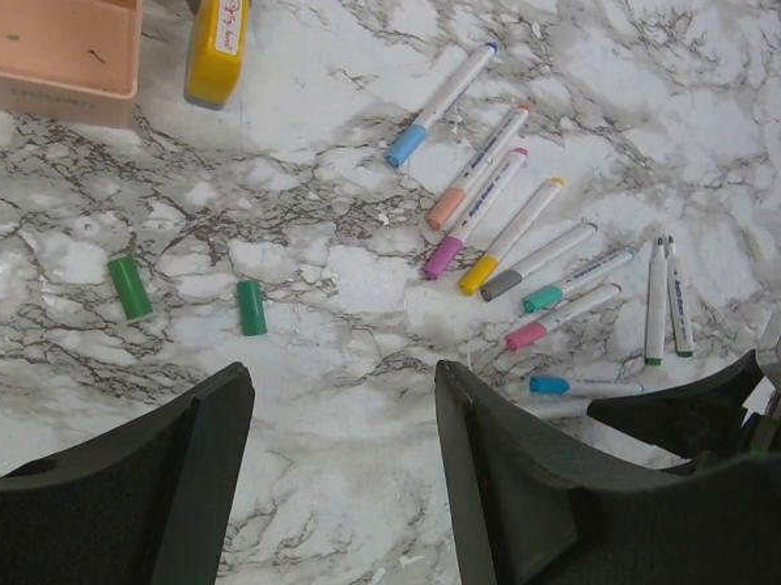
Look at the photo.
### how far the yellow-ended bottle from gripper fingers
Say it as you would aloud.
seventeen centimetres

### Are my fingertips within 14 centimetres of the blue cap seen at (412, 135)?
no

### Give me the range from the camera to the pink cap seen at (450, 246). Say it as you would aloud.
thirty-four centimetres

